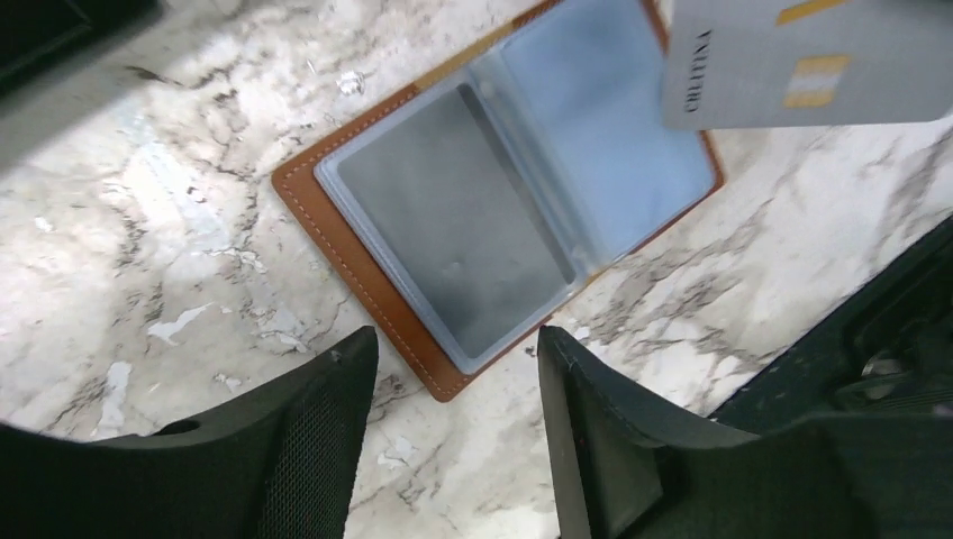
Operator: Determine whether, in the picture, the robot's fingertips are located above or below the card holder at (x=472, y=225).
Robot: below
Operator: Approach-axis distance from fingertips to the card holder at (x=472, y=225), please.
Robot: 4.4 centimeters
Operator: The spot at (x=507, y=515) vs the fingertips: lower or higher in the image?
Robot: lower
